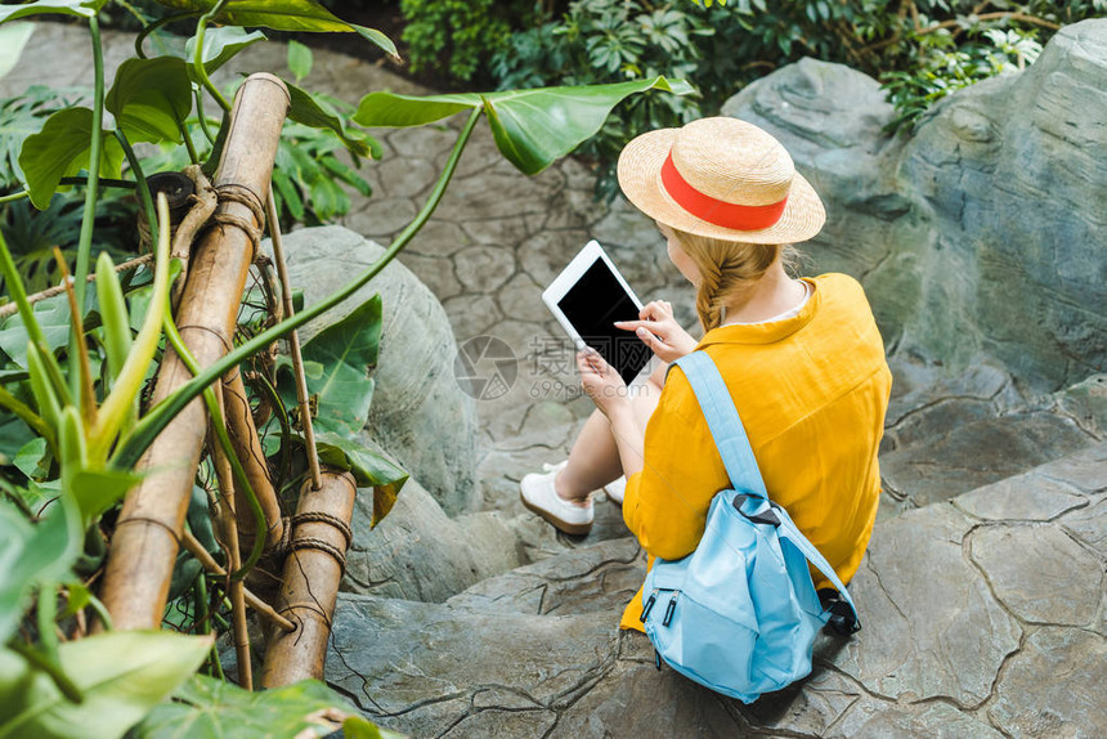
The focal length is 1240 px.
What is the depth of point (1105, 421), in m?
2.394
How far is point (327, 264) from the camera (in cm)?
236.3
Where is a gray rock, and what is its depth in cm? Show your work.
Position in the image: (406, 345)
Edges: (326, 227), (475, 507)
Span in the image = sqrt((475 - 326)^2 + (507 - 227)^2) = 317 px
True span ≈ 62.5 cm
Depth = focal length * true span / span in the image = 1240 * 62.5 / 317 = 244.5 cm
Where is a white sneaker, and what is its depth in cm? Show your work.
Position in the image: (554, 502)
Edges: (524, 475), (587, 532)
Span in the image = sqrt((587 - 524)^2 + (532 - 475)^2) = 85 px
True span ≈ 16.9 cm
Depth = focal length * true span / span in the image = 1240 * 16.9 / 85 = 246.5 cm
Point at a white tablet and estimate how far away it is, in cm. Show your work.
Position in the image: (599, 309)
Edges: (572, 261), (635, 376)
Span in the image = sqrt((635 - 572)^2 + (376 - 261)^2) = 131 px
True span ≈ 21.5 cm
Depth = focal length * true span / span in the image = 1240 * 21.5 / 131 = 203.5 cm
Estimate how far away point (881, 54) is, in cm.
342.9
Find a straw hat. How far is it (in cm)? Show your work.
Position in the image: (720, 182)
Edges: (619, 156), (825, 213)
Span in the image = sqrt((825 - 619)^2 + (213 - 156)^2) = 214 px
True span ≈ 28.8 cm
Depth = focal length * true span / span in the image = 1240 * 28.8 / 214 = 166.9 cm
